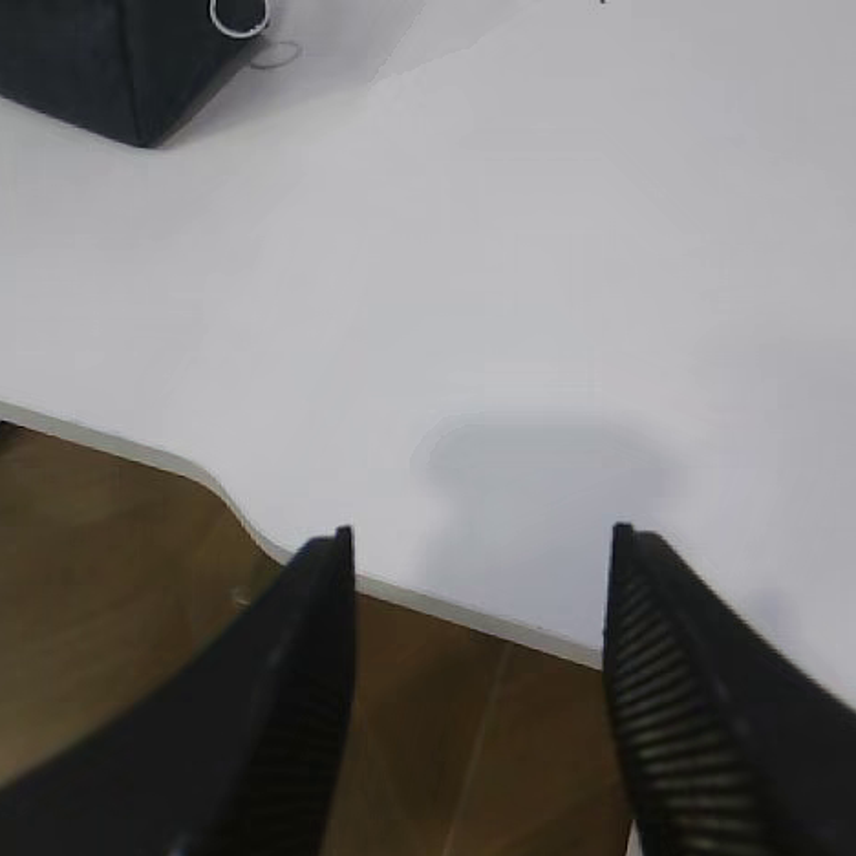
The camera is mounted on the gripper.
[INFO] L/R of the lunch bag seen at (85, 64) w.r.t. gripper: left
[INFO] vertical aim offset for the lunch bag seen at (85, 64), gripper frame (millimetres; use signs: + is up): +42
[INFO] TCP advance needed to reach the lunch bag seen at (85, 64) (millimetres): 372
